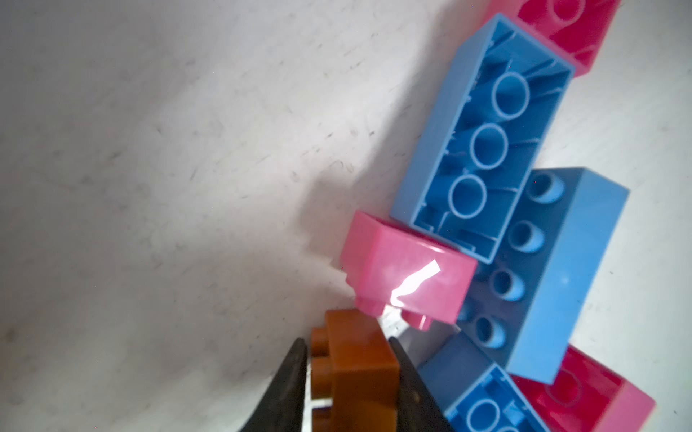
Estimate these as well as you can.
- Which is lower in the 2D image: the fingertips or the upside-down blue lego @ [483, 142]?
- The fingertips are lower in the 2D image.
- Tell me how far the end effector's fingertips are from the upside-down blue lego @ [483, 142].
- I'd put it at 87 mm.
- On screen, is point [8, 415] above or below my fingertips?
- In the 2D image, point [8, 415] is below the fingertips.
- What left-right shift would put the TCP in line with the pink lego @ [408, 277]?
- 17 mm to the right to line up with the pink lego @ [408, 277].
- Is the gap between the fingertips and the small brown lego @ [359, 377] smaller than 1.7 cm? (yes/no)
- no
